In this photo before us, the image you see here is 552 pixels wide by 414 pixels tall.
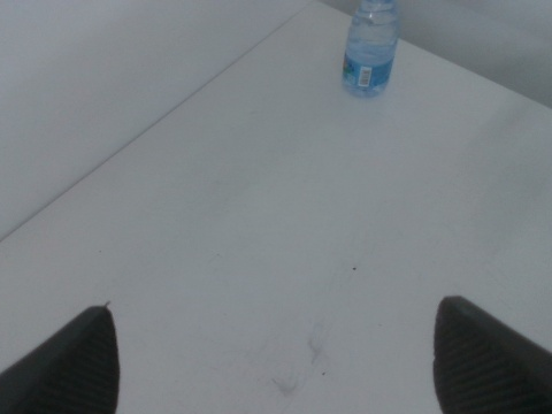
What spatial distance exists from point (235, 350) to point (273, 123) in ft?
1.054

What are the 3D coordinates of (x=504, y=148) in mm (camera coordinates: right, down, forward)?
(290, -74, 672)

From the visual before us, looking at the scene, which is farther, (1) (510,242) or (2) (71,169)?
(2) (71,169)

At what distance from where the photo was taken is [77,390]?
0.309 ft

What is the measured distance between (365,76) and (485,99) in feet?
0.572

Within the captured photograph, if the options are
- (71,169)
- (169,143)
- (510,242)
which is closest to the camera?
(510,242)

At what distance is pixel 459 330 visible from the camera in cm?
10.5

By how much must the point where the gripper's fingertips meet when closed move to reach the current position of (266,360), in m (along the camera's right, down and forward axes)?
(-0.011, 0.128, 0.413)

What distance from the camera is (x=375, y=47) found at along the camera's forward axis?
2.163ft

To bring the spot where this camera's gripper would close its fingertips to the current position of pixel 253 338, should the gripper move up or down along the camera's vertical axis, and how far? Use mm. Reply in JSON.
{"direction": "down", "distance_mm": 109}

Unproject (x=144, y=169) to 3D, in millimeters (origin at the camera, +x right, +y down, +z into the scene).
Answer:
(-174, -50, 686)

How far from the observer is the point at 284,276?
0.585m

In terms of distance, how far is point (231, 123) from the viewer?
0.723 m

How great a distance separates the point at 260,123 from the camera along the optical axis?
72.0cm

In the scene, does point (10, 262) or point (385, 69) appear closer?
point (10, 262)

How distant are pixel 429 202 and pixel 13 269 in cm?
50.1

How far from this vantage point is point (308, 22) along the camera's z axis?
84.1 cm

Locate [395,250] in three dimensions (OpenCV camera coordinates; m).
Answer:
(0.135, 0.049, 0.597)

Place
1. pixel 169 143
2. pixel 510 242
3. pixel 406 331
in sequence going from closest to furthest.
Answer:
pixel 406 331 → pixel 510 242 → pixel 169 143

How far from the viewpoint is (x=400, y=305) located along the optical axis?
559mm

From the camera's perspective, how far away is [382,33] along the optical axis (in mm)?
651

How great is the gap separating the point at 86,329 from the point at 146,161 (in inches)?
24.20

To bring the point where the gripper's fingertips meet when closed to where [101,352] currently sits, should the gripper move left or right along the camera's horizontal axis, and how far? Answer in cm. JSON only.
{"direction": "left", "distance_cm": 3.6}

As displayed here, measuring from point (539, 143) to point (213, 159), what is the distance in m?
0.420

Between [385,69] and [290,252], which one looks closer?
[290,252]

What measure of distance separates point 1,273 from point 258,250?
303mm

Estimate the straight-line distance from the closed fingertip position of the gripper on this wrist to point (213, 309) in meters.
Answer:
0.461
